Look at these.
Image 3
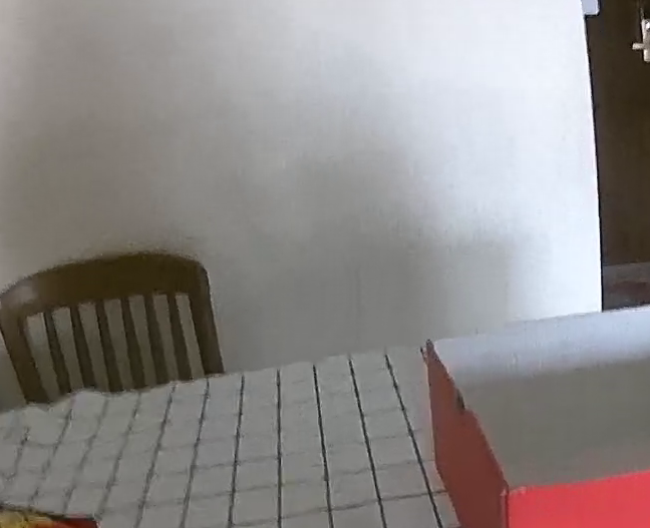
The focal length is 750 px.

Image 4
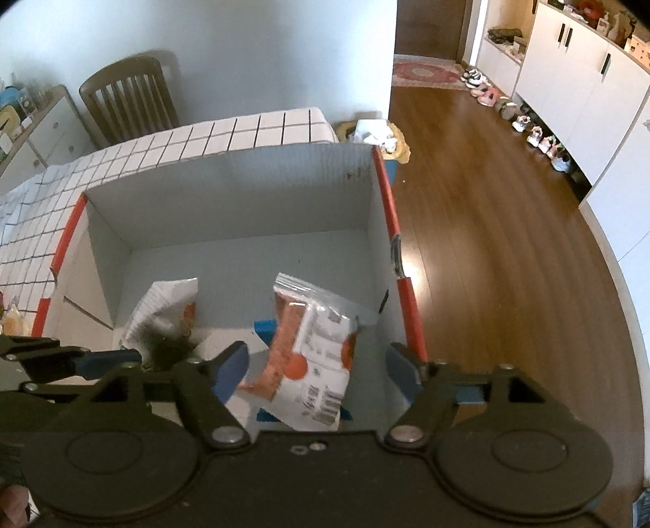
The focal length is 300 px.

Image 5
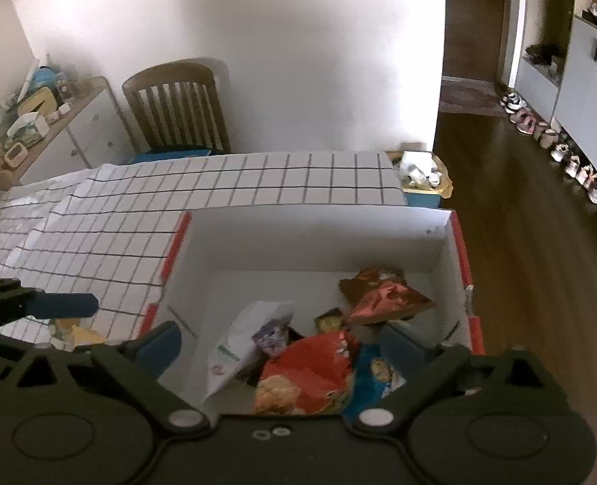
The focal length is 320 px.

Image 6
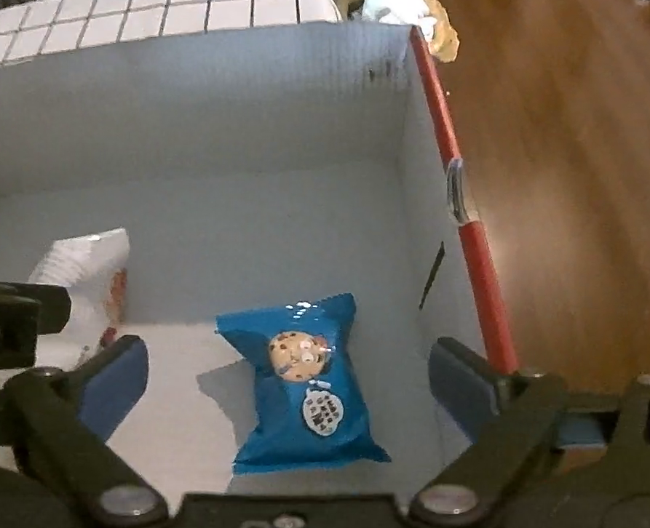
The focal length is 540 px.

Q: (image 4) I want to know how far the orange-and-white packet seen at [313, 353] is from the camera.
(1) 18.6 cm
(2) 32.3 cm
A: 1
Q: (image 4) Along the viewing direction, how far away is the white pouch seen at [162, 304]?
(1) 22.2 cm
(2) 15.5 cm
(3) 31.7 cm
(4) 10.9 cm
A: 1
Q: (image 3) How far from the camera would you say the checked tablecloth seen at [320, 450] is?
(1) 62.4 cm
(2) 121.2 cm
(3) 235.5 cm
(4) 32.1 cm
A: 1
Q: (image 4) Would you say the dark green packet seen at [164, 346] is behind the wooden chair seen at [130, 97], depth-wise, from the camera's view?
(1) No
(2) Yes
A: 1
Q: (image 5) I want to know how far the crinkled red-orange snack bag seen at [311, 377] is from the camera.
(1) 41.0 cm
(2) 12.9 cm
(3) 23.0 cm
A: 3
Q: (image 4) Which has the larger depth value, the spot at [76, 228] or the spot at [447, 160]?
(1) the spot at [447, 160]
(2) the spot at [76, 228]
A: 1
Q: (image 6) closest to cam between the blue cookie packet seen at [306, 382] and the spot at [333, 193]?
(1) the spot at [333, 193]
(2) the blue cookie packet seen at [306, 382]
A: 2
